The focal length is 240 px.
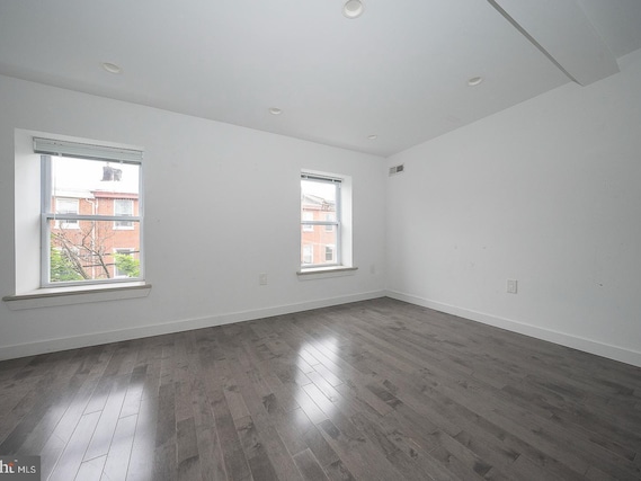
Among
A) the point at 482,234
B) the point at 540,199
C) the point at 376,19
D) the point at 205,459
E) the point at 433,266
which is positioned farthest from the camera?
the point at 433,266

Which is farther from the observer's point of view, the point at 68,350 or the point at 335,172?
the point at 335,172

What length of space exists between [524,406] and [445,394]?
17.8 inches

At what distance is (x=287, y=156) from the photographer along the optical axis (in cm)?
336

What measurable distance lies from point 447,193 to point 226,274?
3127mm

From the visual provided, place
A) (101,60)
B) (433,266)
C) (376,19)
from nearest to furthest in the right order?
(376,19) < (101,60) < (433,266)

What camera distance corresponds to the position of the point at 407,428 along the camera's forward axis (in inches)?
52.2

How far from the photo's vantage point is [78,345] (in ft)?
7.61

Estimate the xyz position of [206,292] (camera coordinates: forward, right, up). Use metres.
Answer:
(2.88, -1.35, -0.62)

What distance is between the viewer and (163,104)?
255 cm

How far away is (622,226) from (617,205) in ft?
0.61

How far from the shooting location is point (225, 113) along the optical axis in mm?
2739

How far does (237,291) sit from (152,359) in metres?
1.10

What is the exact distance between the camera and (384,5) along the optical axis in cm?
147

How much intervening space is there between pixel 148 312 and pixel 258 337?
121cm

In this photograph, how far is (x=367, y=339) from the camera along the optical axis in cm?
250

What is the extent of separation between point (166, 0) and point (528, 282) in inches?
151

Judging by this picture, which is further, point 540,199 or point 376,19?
point 540,199

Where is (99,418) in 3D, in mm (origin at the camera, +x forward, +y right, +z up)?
(1429, -1294, -1045)

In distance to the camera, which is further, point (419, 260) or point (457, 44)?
point (419, 260)

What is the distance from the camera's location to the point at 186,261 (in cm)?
278

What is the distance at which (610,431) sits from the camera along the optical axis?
1279mm

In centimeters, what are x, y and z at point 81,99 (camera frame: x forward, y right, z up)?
(235, -229, 135)
